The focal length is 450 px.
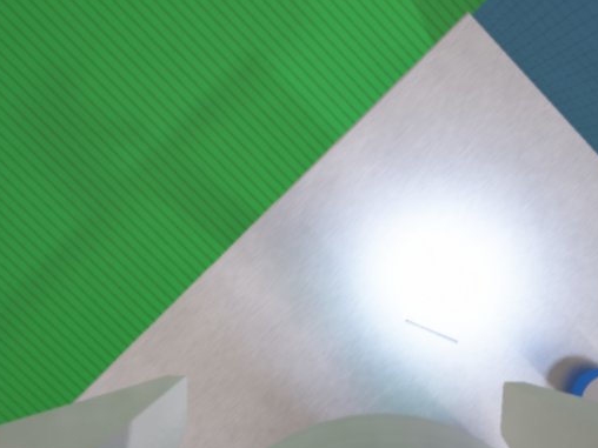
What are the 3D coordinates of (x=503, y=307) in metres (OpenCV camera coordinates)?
(0.192, 0.079, 0.421)

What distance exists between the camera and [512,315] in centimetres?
42.1

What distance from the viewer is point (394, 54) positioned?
1311 millimetres

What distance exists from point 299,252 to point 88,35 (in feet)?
3.946

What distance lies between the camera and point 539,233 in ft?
1.370

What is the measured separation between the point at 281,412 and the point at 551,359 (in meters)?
0.262

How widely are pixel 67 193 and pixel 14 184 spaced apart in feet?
0.497

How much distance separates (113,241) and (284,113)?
621 mm

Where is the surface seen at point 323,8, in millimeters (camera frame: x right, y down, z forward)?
(69, -611, 1304)

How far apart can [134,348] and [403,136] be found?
0.315 metres

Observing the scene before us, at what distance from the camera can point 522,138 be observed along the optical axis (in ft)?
1.357

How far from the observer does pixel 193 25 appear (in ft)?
4.282

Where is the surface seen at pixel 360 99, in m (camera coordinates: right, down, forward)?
(0.179, -0.360, 1.316)

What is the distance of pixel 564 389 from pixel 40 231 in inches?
53.49

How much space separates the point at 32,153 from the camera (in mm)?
1320

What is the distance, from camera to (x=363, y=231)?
417 millimetres

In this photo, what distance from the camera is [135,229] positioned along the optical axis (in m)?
1.331

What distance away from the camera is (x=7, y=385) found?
1351mm
